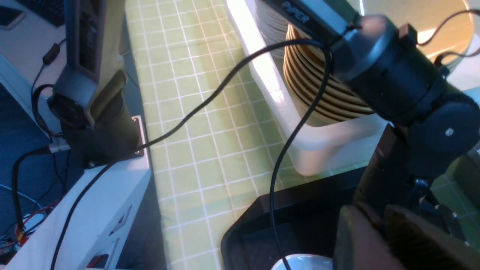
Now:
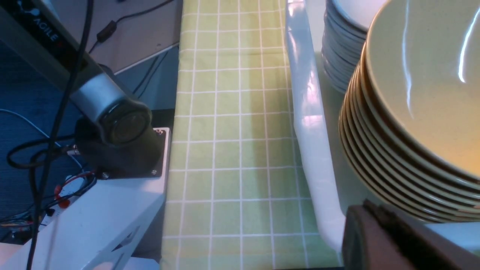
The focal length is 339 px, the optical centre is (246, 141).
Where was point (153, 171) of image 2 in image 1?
[136, 152]
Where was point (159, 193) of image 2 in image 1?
[145, 169]
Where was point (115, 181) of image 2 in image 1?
[102, 168]
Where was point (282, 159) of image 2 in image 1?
[245, 119]
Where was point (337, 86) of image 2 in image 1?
[276, 54]
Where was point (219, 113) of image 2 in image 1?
[183, 95]
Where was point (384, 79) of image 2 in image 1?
hidden
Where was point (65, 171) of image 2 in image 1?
[21, 212]
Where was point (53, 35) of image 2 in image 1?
moved
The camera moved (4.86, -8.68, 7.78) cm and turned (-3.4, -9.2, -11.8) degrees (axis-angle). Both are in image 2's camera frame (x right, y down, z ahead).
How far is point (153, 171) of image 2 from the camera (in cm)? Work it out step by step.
In image 1: (136, 152)
Lens distortion: small
Without the rotation = (136, 152) rotated by (3.4, 9.2, 11.8) degrees = (195, 115)
Parallax in y = 115 - 171 = -56 px
Pixels from centre = 115 - 141 = -26 px
Depth = (focal length * move down - pixels from centre * move ahead) / parallax = (339 * (-8.68) - (-26) * 7.78) / (-56) = (-2942.52 - (-202.28)) / (-56) = -2740.24 / (-56) = 48.9 cm
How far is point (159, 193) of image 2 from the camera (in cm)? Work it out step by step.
In image 1: (145, 169)
Lens distortion: small
Without the rotation = (145, 169) rotated by (3.4, 9.2, 11.8) degrees = (200, 133)
Parallax in y = 133 - 193 = -60 px
Pixels from centre = 133 - 141 = -8 px
Depth = (focal length * move down - pixels from centre * move ahead) / parallax = (339 * (-8.68) - (-8) * 7.78) / (-60) = (-2942.52 - (-62.24)) / (-60) = -2880.28 / (-60) = 48.0 cm
